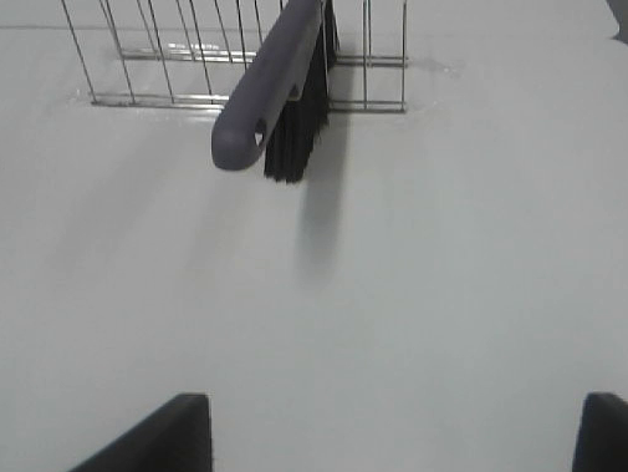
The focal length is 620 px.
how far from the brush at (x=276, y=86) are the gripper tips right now That's about 33.8 cm.
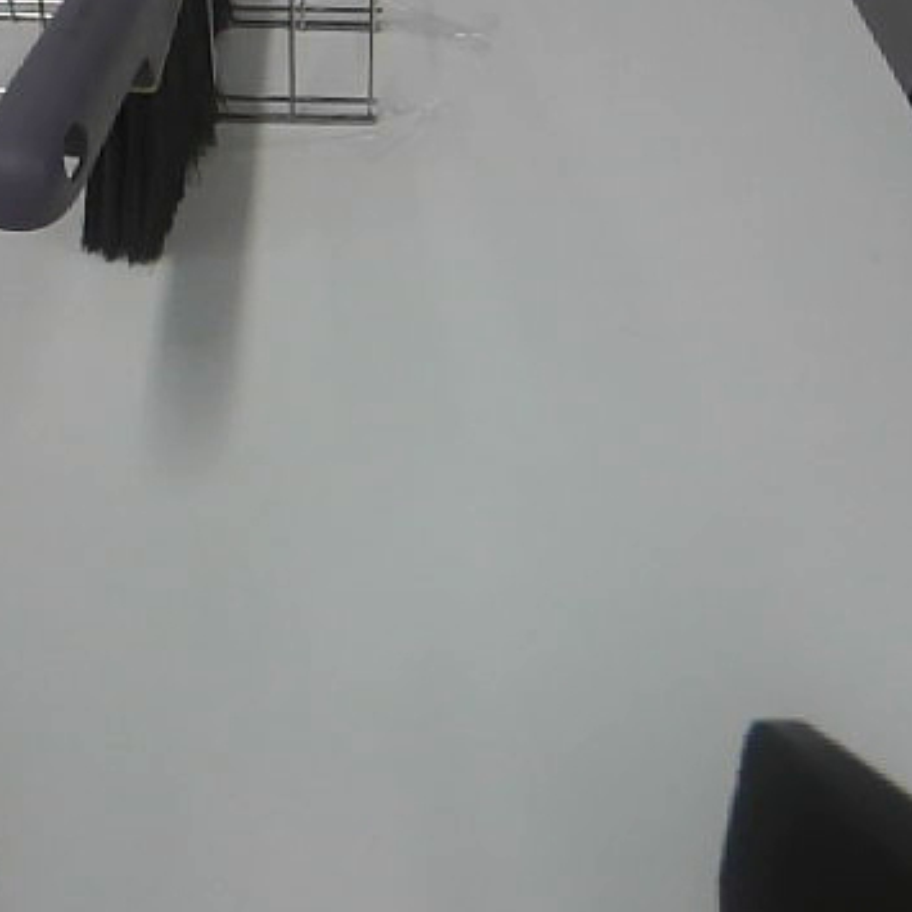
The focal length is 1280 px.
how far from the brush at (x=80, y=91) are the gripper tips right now That's about 31.3 cm.
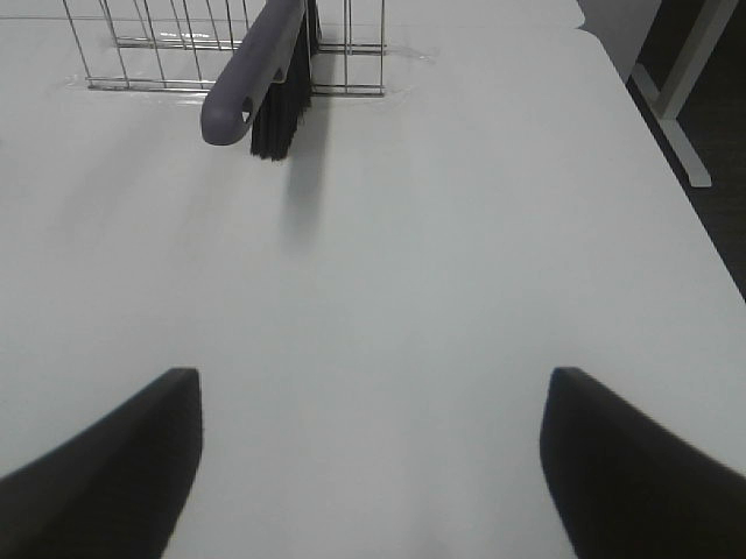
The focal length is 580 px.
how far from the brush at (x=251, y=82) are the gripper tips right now That's about 31.4 cm.
